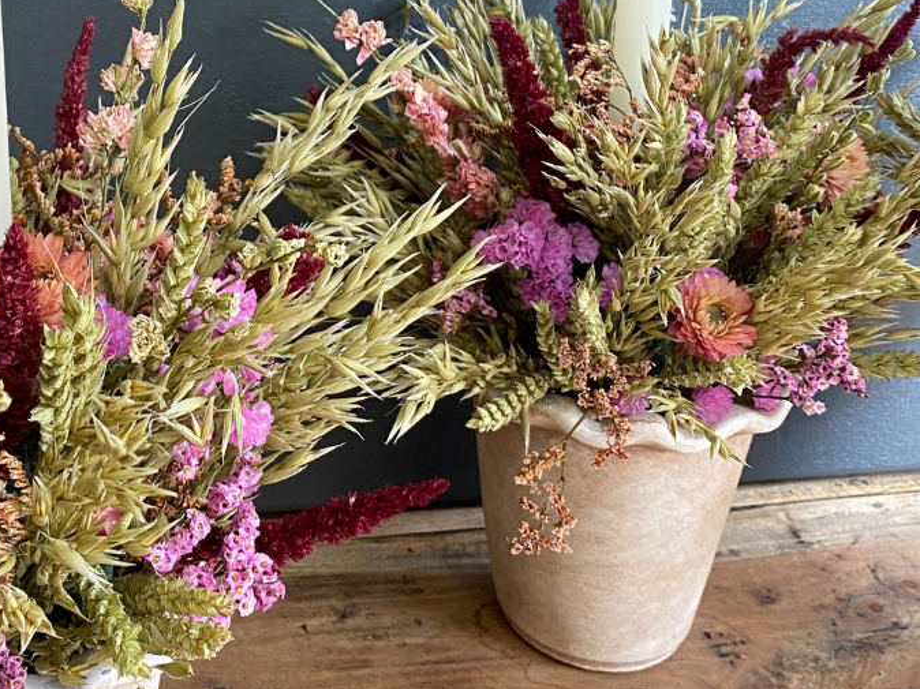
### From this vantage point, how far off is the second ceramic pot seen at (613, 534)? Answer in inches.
28.1

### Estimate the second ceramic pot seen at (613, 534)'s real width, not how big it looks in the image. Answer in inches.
4.6

